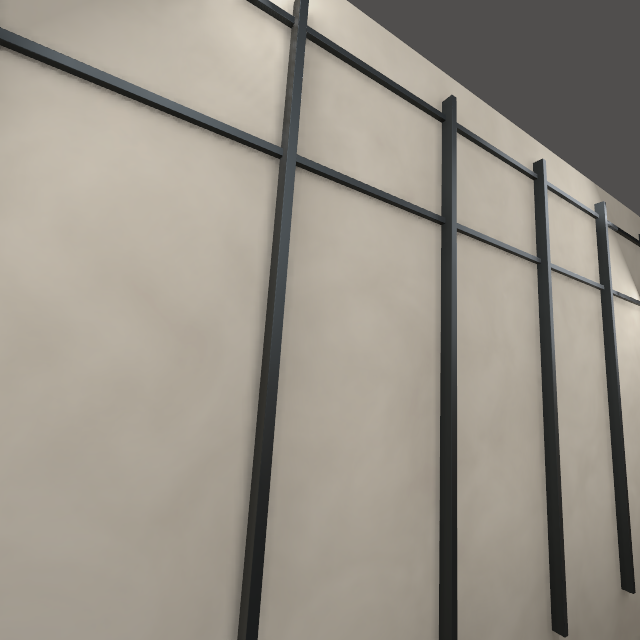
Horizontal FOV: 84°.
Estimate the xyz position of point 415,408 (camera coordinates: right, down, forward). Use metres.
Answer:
(0.327, 0.303, 1.218)

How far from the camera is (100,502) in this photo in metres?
0.726

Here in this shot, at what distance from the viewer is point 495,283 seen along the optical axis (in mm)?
1550

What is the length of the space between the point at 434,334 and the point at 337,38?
108.0cm

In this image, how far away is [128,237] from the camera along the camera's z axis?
80.7 cm

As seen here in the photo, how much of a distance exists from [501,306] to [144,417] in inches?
56.53

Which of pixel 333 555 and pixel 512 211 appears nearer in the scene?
pixel 333 555

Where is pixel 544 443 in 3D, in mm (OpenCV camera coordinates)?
(1018, 560, 1614)

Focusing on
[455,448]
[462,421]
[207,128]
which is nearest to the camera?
[207,128]

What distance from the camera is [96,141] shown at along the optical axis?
31.26 inches

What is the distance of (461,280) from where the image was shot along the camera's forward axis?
56.20 inches

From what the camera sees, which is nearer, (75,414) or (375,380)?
(75,414)

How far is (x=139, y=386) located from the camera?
2.579ft

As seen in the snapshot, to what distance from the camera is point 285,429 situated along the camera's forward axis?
0.958 m

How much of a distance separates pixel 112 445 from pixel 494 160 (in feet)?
6.039

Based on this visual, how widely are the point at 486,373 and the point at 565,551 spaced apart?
951mm

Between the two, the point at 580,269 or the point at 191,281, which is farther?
the point at 580,269

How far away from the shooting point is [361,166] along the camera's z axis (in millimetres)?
1208

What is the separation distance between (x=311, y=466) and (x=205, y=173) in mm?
832

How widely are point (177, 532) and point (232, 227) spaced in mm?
738

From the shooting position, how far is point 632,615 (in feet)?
6.173

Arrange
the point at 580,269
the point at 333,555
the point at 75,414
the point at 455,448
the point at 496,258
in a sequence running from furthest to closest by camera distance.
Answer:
the point at 580,269, the point at 496,258, the point at 455,448, the point at 333,555, the point at 75,414

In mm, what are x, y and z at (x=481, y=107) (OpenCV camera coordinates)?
(747, -982, 1646)
